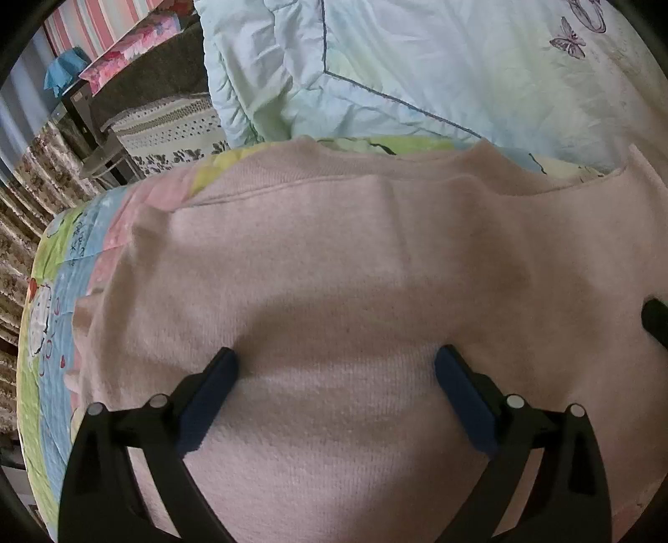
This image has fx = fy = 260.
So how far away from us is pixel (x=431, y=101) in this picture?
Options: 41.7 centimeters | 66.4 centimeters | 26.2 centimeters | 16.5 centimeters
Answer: 26.2 centimeters
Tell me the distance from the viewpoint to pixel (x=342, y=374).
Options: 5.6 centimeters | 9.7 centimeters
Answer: 9.7 centimeters
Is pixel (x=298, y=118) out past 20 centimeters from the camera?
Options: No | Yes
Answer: Yes
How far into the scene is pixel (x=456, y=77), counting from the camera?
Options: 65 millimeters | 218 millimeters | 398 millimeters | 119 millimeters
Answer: 218 millimeters
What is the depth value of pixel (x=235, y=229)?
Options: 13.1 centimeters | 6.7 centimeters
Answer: 13.1 centimeters
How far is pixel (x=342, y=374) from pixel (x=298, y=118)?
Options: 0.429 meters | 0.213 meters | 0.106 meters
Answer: 0.429 meters
